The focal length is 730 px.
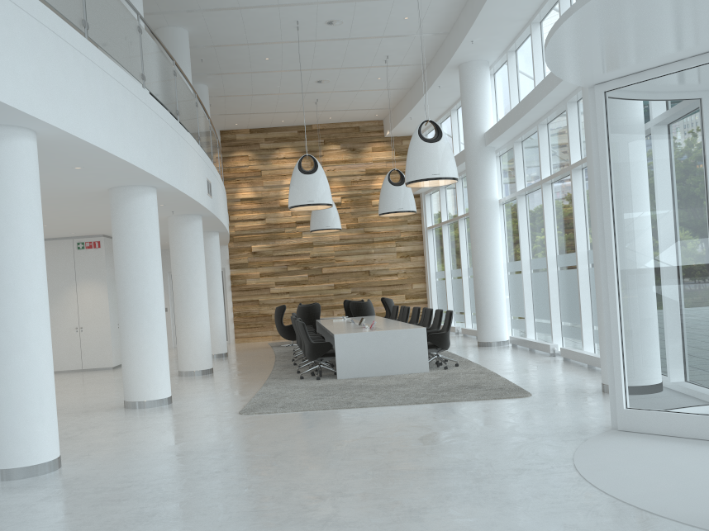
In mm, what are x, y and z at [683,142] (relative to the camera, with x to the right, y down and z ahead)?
(2710, -1010, 6185)

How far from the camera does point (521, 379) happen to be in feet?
34.2

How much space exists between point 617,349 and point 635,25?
9.29 ft

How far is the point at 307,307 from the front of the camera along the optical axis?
18.8m

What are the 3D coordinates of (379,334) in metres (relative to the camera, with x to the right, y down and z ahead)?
(0.41, 1.12, 11.82)

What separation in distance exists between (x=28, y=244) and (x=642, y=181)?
17.7 feet

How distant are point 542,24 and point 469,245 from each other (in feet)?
23.4

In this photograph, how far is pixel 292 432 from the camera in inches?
298

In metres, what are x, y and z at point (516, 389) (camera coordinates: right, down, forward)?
(2.08, 1.59, 9.43)

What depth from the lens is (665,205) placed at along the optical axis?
6.31 metres

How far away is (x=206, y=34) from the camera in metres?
14.7

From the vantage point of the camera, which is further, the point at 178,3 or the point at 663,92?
the point at 178,3

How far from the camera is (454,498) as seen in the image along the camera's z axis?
488 cm

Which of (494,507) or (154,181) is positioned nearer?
(494,507)

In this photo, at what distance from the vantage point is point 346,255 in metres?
23.1

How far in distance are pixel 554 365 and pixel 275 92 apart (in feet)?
36.0

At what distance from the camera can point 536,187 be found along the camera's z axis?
14.0m

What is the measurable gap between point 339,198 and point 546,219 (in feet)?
34.2

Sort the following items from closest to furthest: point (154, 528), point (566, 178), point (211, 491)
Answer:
point (154, 528), point (211, 491), point (566, 178)

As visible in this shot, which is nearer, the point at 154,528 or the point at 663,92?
the point at 154,528

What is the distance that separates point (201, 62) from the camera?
53.6 ft

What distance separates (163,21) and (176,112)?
11.2 feet

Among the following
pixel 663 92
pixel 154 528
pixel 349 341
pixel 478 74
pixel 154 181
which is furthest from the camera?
pixel 478 74
